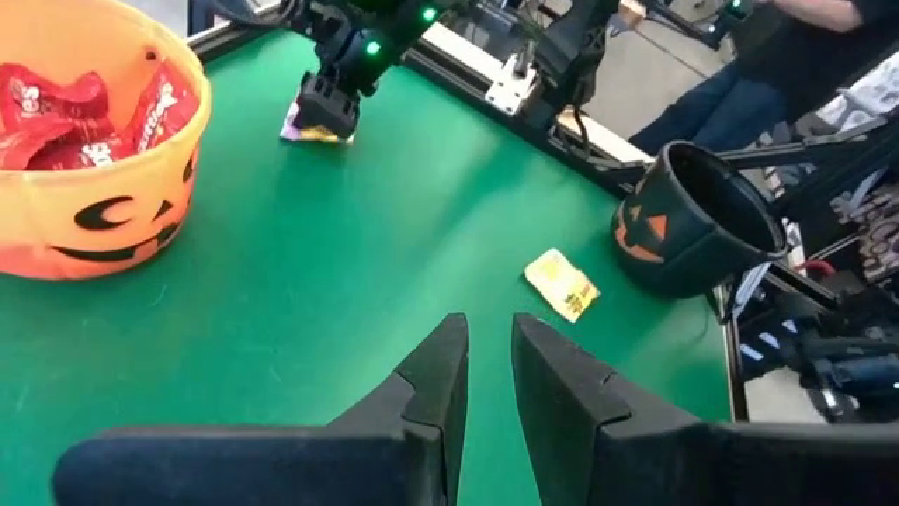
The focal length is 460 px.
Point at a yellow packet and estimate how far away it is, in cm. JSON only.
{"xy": [559, 281], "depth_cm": 52.2}
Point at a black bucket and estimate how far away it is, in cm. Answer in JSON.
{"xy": [697, 231], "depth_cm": 48.2}
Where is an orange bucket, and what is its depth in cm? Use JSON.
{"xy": [70, 37], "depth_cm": 32.0}
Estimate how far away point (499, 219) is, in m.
0.551
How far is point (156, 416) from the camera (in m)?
0.298
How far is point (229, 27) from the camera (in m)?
0.539
